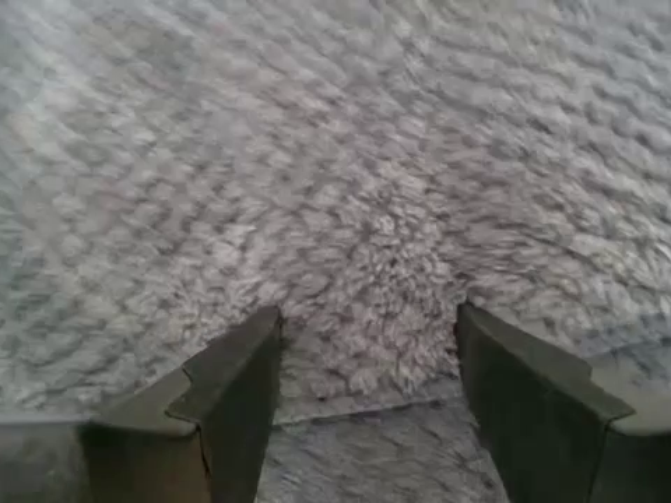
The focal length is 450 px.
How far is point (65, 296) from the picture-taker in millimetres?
121

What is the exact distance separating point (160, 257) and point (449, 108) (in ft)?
0.278

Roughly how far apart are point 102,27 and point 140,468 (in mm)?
137

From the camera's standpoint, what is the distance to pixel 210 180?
0.122 meters

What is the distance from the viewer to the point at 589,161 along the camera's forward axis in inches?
4.25

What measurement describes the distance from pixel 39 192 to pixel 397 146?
100 mm

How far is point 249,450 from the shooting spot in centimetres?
7.7

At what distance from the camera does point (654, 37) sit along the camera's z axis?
0.114 m

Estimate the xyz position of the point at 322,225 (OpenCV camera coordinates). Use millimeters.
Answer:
(-3, -6, 115)

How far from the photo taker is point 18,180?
0.422 feet

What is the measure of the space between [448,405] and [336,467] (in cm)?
3.0

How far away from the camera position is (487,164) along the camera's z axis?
112mm

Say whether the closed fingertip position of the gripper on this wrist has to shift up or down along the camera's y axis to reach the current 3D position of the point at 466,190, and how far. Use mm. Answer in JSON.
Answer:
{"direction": "up", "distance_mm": 34}

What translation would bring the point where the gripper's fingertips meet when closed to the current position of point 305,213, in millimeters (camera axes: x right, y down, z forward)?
(-18, -29, 7)

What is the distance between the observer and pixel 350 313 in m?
0.110

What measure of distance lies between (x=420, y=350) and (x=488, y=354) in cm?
2.2

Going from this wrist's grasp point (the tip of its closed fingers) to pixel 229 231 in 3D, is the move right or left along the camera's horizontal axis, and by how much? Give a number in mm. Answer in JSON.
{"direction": "left", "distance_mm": 38}

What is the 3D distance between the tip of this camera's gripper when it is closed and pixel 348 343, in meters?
0.008

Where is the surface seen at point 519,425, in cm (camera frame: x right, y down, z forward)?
(3.2, 3.0, 7.8)

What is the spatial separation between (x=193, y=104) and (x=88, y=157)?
0.109ft

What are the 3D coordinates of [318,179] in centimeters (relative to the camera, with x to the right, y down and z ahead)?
(-0.4, -1.9, 11.8)

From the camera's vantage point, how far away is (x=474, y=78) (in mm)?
115
